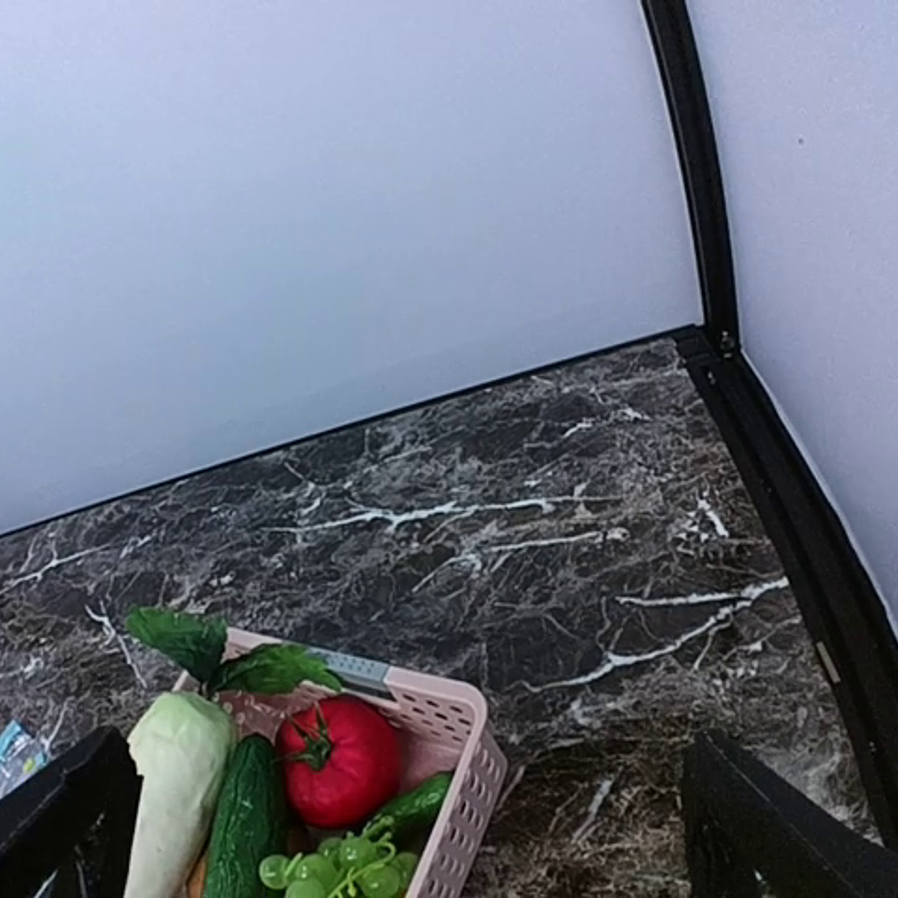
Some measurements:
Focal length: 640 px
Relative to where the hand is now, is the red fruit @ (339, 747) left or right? left
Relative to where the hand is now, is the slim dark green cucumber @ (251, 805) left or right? left
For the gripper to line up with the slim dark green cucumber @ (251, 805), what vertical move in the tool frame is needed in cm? down by 21.0 cm
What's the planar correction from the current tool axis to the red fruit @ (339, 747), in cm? left by 3.9 cm, down by 20.5 cm
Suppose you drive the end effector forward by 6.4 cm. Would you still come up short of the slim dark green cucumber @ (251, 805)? yep
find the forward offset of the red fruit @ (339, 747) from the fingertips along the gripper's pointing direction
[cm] 16.6 cm
